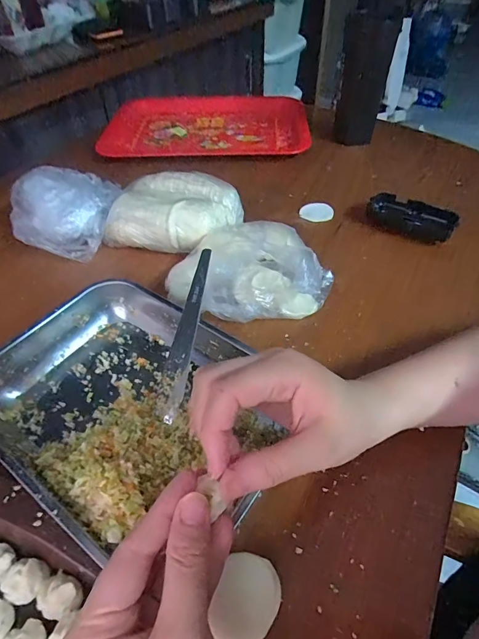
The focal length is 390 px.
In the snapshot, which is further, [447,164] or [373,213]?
[447,164]

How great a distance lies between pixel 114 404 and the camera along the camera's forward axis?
34.6 centimetres

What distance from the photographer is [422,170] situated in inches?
25.78

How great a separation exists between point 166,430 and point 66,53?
999 millimetres

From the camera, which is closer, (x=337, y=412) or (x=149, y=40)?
(x=337, y=412)

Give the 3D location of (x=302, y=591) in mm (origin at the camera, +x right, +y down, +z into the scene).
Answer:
(41, 178, 254)

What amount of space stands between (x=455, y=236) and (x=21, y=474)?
53.5 cm

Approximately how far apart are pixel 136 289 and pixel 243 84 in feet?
3.573

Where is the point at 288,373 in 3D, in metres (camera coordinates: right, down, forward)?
(0.027, 0.030, 0.217)

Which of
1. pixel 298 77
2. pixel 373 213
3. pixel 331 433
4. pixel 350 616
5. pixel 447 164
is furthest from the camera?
pixel 298 77

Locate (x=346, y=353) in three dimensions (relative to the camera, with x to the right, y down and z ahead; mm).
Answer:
(108, 34, 391)

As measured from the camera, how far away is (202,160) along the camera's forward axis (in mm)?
681

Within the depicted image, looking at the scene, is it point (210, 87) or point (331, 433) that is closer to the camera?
point (331, 433)

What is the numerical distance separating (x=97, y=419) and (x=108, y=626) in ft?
0.617

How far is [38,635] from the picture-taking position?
0.759ft

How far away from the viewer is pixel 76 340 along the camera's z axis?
393mm

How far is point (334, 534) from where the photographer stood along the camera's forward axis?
0.276m

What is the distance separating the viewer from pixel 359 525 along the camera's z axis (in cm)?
27.9

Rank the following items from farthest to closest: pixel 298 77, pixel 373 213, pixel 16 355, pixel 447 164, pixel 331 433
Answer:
pixel 298 77
pixel 447 164
pixel 373 213
pixel 16 355
pixel 331 433

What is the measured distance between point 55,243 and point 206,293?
219 millimetres

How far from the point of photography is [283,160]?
65.6cm

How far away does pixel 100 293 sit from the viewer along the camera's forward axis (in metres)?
0.400

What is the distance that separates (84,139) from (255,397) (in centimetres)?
84.1
